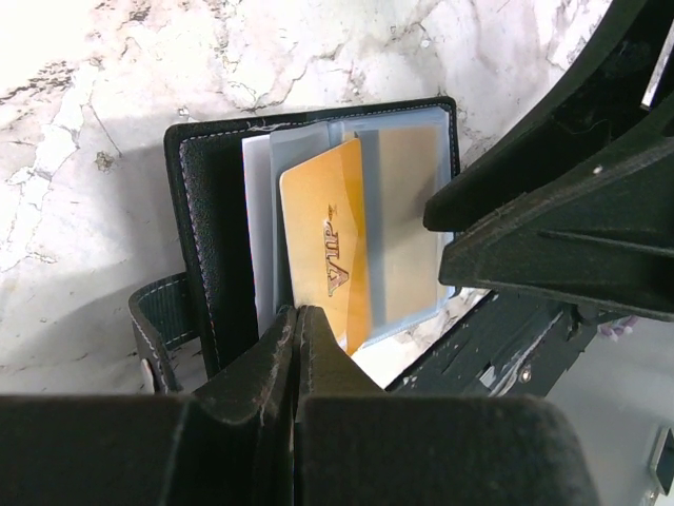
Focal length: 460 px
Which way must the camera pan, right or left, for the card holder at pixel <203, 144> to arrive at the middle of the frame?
left

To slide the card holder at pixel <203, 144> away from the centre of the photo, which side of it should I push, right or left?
right

